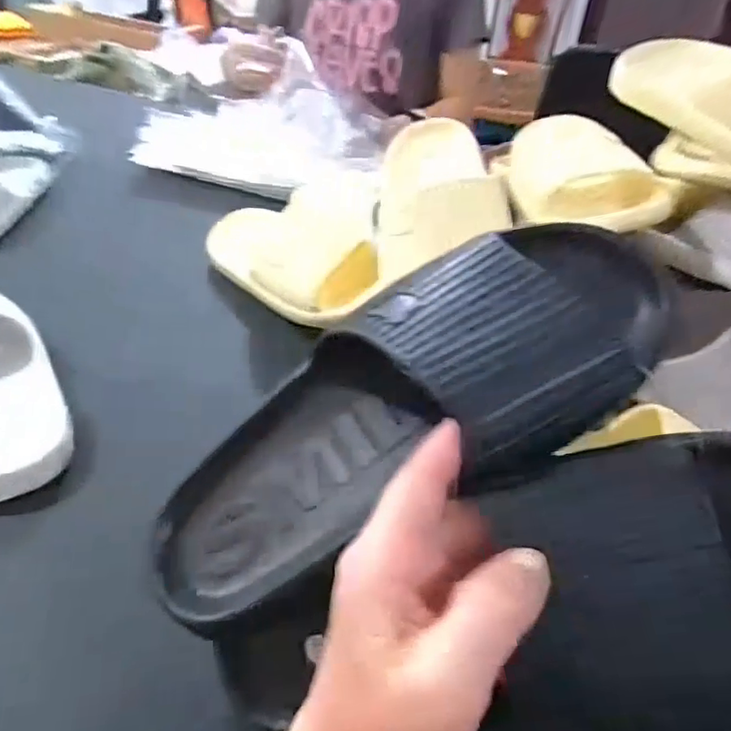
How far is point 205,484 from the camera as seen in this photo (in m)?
0.285

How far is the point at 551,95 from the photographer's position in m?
1.352

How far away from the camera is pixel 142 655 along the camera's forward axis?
44.2 centimetres

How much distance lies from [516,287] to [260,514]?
0.155m

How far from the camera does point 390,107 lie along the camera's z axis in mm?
1155

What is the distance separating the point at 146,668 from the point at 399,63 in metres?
1.076

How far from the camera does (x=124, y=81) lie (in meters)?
1.594

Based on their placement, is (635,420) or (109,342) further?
(109,342)

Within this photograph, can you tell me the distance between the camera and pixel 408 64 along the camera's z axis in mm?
1144

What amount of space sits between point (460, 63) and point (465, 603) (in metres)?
1.192

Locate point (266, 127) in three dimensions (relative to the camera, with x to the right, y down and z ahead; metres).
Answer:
(-0.154, -0.370, 0.887)

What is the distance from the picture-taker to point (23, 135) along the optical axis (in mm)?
785

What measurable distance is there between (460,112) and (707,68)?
2.660 feet

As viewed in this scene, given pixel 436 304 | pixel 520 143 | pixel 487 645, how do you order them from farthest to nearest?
pixel 520 143 → pixel 436 304 → pixel 487 645

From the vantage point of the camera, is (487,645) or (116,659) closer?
(487,645)

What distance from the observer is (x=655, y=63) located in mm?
481

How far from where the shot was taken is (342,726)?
0.613 feet

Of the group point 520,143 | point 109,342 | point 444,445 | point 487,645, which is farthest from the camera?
point 109,342

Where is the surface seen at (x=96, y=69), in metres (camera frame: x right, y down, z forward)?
(-0.747, -0.821, 1.580)

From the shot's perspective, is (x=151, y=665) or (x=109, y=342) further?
(x=109, y=342)

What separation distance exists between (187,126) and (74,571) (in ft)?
2.278

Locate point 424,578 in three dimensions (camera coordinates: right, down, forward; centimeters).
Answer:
(2.0, 7.2, 19.3)

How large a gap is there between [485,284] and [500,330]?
0.032m
